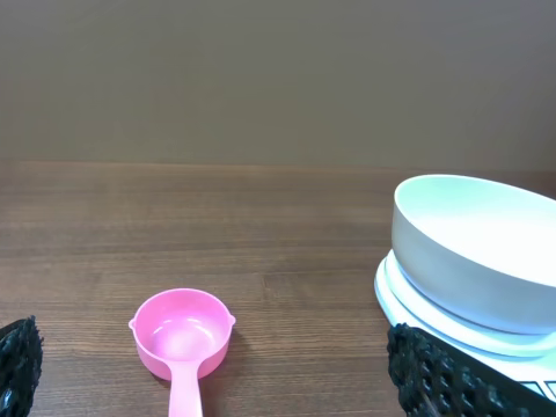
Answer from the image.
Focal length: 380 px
### How far is the scale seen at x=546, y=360 displaced sideways from the gripper fingers? Give it in centimeters.
24.0 centimeters to the right.

### How far is it, along the gripper's heading, from the fingertips to the pink scoop? Give it in centimeters.
16.5 centimeters.

### Check the wrist cam and decide if the hand goes up or down to aim at the scale.
Down.

### Does the pink scoop lie left or right of the jaws?
Left.

### Moving forward 28 centimeters along where it's aimed, does the hand stay short of the scale? Answer yes or no.
No.

